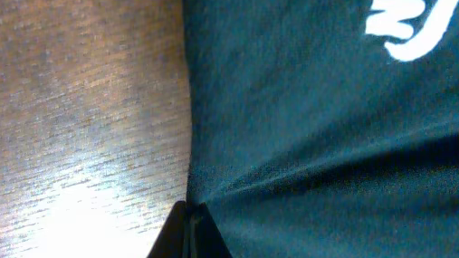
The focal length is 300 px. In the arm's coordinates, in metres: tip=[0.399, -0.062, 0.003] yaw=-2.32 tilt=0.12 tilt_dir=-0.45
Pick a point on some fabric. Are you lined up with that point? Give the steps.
Fabric: pixel (333, 46)
Spot straight below the gripper: (191, 195)
Error right in the picture ≈ 0.042 m
Error up in the picture ≈ 0.053 m
Picture right, in the arm's axes = (cos(yaw), sin(yaw)) = (cos(-2.32), sin(-2.32)) = (-0.681, -0.732)
Picture up, in the arm's axes = (-sin(yaw), cos(yaw)) = (0.732, -0.681)
Move = error right × picture right + error up × picture up = 0.042 × (-0.681, -0.732) + 0.053 × (0.732, -0.681) = (0.010, -0.067) m
New position = tip + move = (0.399, -0.062) + (0.010, -0.067) = (0.409, -0.129) m
Length of the move = √(0.010² + (-0.067)²) = 0.068 m
Lined up (within 0.02 m)? 0.068 ≥ 0.02, so no
